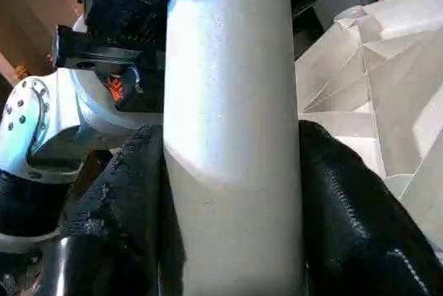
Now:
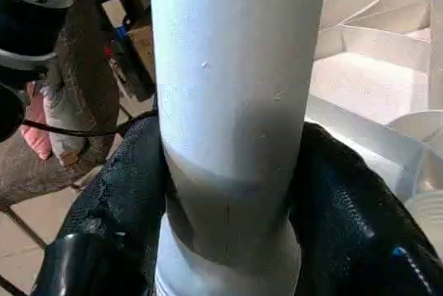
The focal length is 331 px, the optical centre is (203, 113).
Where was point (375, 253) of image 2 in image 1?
on the gripper
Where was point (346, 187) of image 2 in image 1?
on the gripper
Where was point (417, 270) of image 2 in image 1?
on the gripper
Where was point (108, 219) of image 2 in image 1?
on the gripper
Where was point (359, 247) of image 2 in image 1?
on the gripper
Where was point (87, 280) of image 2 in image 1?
on the gripper
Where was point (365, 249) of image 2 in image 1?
on the gripper
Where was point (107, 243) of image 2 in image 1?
on the gripper
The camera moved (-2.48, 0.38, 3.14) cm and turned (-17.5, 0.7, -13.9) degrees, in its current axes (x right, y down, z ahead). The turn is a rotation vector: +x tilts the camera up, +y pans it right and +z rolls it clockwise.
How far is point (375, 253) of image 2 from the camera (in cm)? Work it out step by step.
In image 1: it moves with the camera, so can't triangulate
Depth ~ 6.1 cm
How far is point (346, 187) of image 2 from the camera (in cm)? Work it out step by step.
In image 1: it moves with the camera, so can't triangulate
Depth ~ 7.4 cm
